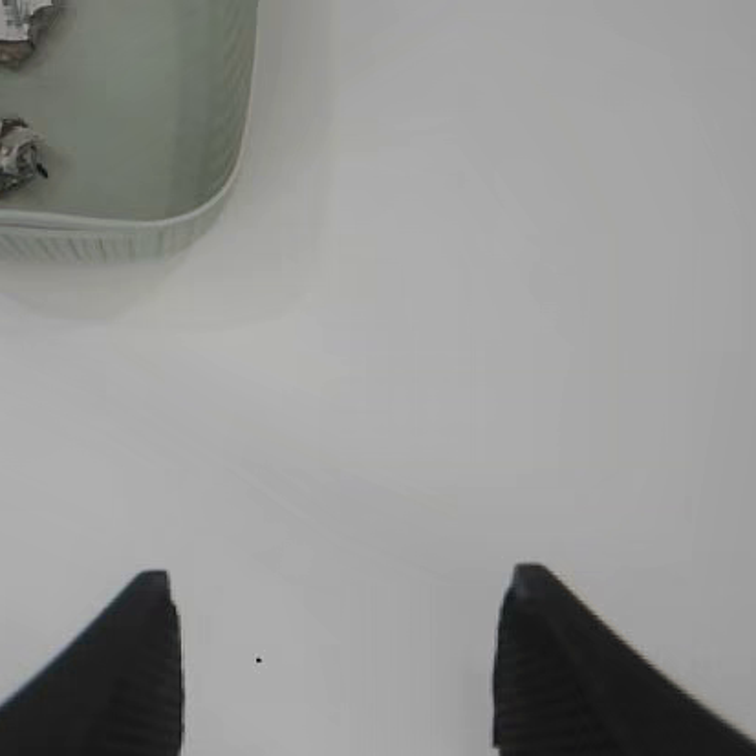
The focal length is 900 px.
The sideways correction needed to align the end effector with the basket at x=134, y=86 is 86 millimetres left.
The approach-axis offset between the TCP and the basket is 341 millimetres.
